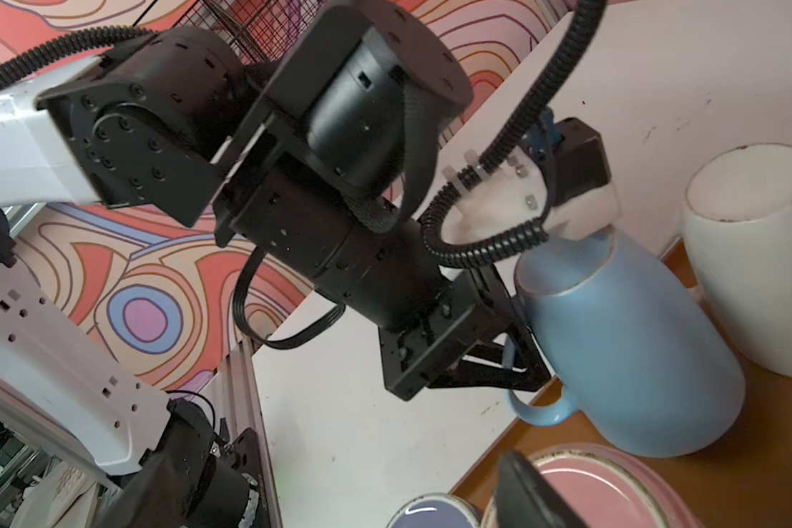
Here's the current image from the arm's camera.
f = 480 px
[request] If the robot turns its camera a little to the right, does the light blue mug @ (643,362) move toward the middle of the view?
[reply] yes
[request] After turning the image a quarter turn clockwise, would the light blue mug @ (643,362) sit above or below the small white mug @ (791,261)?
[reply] above
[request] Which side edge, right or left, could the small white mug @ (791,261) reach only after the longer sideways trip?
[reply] left
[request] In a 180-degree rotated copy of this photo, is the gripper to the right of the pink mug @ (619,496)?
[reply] yes
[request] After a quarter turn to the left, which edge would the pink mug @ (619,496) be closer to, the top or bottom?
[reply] top
